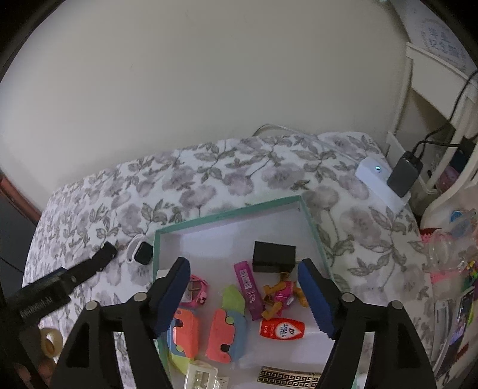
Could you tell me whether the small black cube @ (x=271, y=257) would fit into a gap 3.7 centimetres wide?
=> no
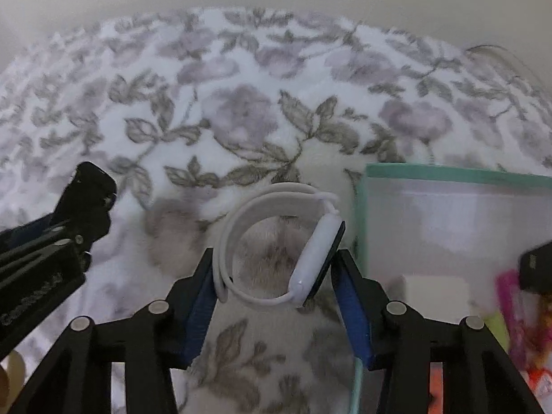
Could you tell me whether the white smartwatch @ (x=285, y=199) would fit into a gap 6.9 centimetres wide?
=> yes
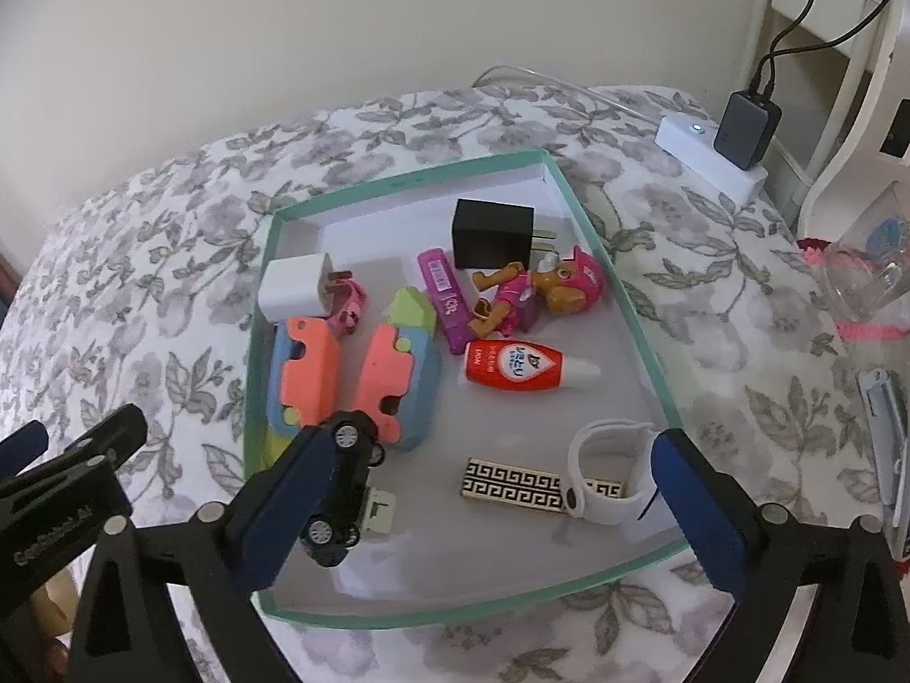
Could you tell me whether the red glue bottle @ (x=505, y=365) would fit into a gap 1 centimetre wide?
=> no
